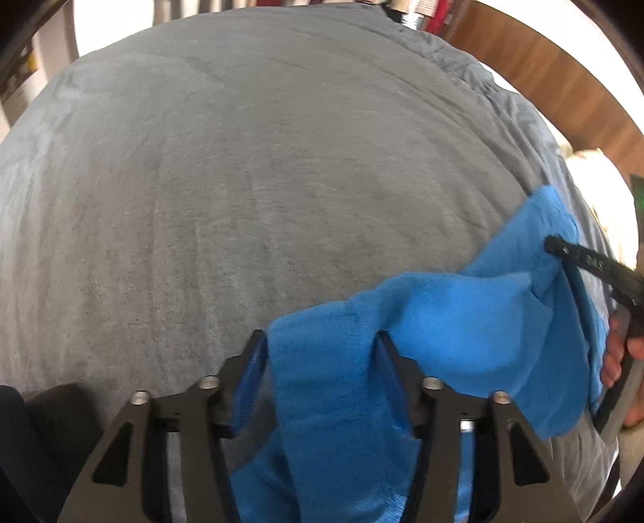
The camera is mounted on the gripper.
**Point 357,118 nearer to the lens than the blue pants at 442,321?**
no

**Tell which is farther away: the grey blanket at 261,181 or point 353,415. Answer in a sentence.**
Measured from the camera, the farther of the grey blanket at 261,181 and point 353,415 is the grey blanket at 261,181.

**Is point 329,436 at a shallower depth than point 174,93?**
yes

